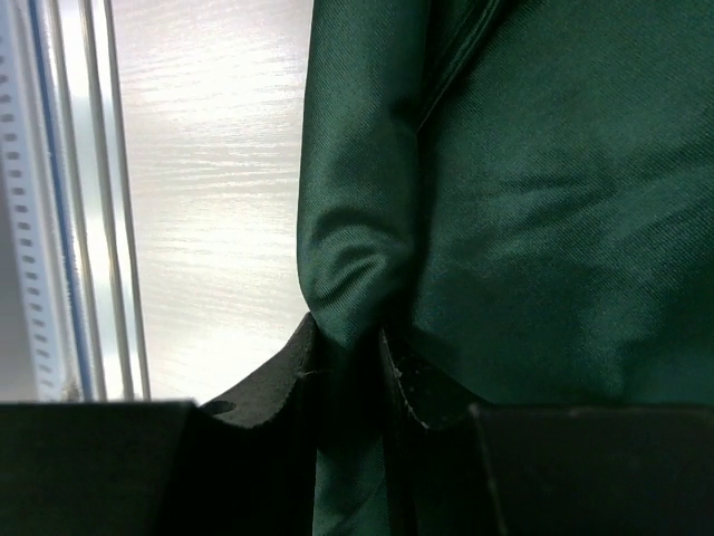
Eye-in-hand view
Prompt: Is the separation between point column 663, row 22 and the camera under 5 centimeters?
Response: nope

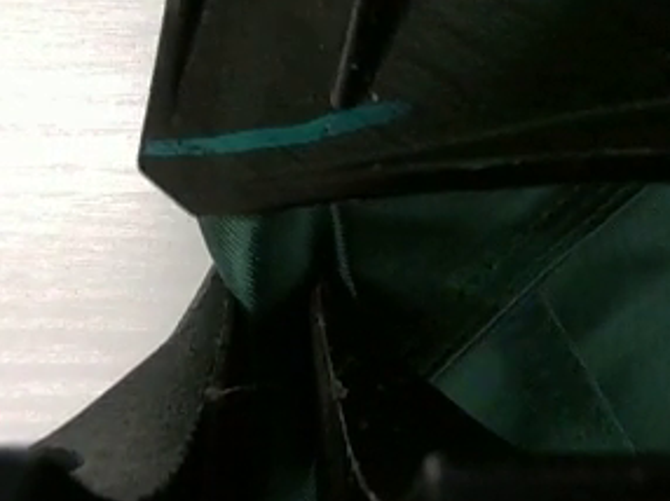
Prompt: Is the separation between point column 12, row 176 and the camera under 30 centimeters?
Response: yep

